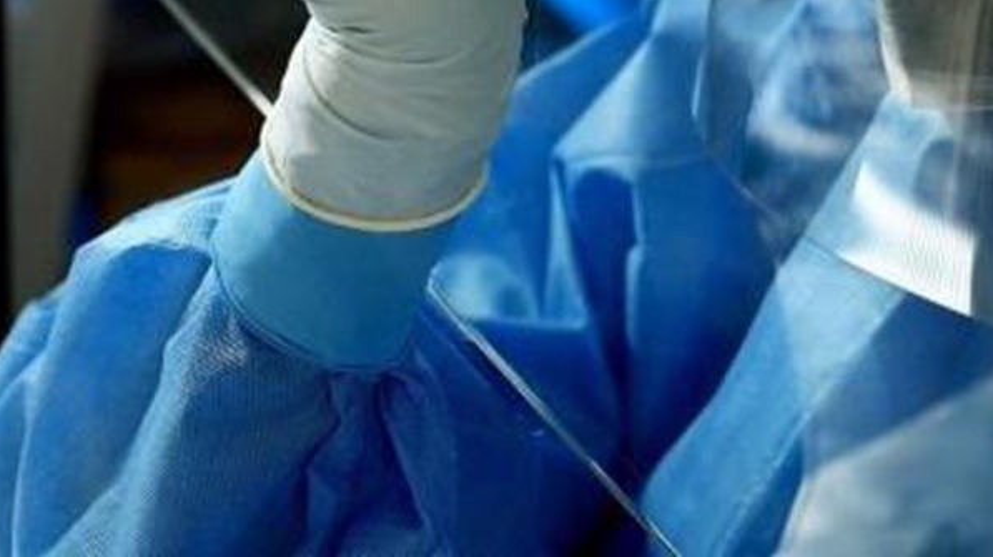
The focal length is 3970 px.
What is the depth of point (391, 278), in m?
1.288
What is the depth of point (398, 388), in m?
1.326
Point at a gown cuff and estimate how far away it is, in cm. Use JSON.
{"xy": [321, 276], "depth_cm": 127.9}
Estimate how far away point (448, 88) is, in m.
1.261
